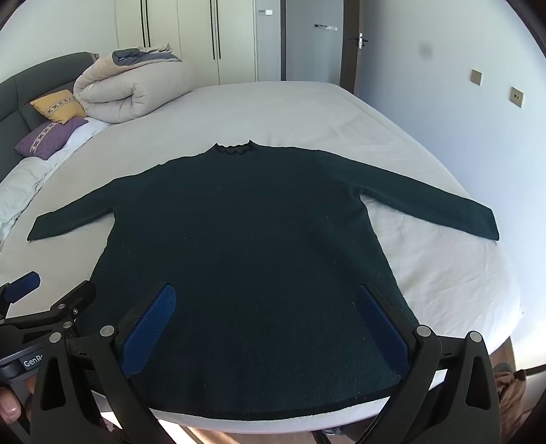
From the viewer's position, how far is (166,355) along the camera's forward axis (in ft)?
0.816

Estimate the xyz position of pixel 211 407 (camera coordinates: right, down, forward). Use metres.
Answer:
(-0.080, 0.242, 0.203)

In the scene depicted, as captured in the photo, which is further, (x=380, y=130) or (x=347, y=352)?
(x=380, y=130)

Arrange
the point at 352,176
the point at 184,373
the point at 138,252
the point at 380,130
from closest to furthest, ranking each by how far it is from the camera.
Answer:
1. the point at 184,373
2. the point at 138,252
3. the point at 352,176
4. the point at 380,130

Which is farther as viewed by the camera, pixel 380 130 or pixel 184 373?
pixel 380 130

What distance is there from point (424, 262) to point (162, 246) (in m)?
0.520

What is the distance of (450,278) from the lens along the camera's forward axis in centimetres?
32.6

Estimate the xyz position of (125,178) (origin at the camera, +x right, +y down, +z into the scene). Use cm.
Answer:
(-45.2, -13.8, 55.9)

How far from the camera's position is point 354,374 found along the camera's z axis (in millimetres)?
233

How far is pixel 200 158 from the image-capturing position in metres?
0.620

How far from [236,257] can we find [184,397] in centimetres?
24.6

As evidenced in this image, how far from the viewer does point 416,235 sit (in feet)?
1.348

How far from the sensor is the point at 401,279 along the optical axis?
342 mm

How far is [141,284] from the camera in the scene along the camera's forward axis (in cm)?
32.6

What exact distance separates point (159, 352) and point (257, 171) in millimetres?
463

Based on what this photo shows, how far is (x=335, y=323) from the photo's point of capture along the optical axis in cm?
28.9

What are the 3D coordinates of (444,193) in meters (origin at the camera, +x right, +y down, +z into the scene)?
(0.502, -0.088, 0.495)

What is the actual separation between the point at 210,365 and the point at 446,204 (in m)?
0.649

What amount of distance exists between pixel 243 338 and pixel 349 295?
17.4 centimetres

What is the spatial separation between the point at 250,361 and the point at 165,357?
126 mm

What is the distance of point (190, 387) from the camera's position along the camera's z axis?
0.220 m

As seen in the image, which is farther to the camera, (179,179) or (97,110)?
(97,110)

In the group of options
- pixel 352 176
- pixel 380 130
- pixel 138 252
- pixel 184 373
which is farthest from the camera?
pixel 380 130
